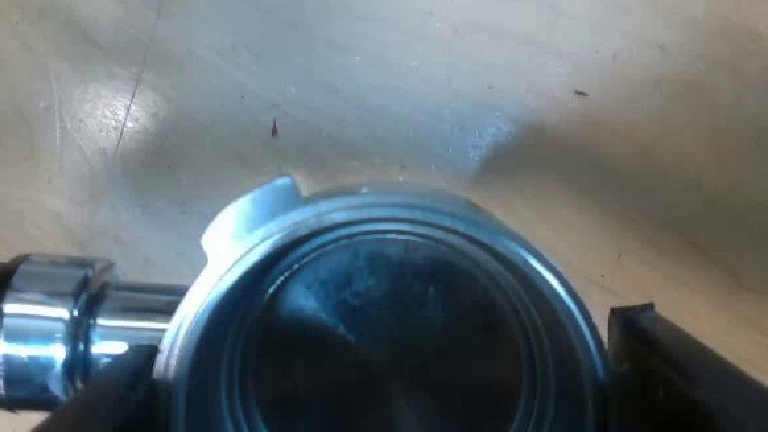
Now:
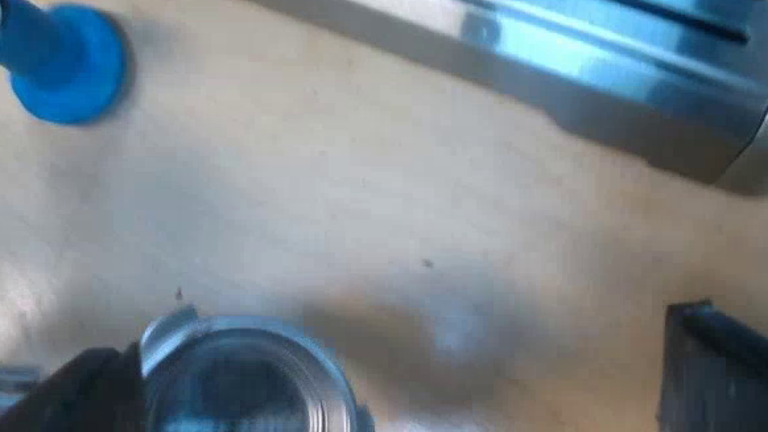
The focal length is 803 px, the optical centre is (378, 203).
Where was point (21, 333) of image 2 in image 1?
[103, 174]
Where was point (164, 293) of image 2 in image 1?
[259, 127]
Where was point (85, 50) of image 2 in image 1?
out of view
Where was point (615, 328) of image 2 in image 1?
out of view
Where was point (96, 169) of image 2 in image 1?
out of view
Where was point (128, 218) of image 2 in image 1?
[212, 39]
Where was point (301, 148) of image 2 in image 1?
out of view
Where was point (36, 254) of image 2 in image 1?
[111, 82]
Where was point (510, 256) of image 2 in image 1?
[690, 83]
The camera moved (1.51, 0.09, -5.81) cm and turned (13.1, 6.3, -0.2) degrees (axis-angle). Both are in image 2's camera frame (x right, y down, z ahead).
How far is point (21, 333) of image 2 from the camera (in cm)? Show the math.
Match in image 1: (103, 174)
Lens distortion: small
Without the rotation = (103, 174) rotated by (-13.1, -6.3, 0.2) degrees = (-7, 362)
Disparity in y = 362 - 333 = 29 px
Pixels from centre = 362 - 203 = 159 px
Depth = (focal length * move down - pixels from centre * move ahead) / disparity = (803 * 0.09 - 159 * (-5.81)) / 29 = (72.27 - (-923.79)) / 29 = 996.06 / 29 = 34.3 cm
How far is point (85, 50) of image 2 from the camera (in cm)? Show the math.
Match in image 1: out of view, so can't triangulate
Depth by eye ≈ 32.8 cm
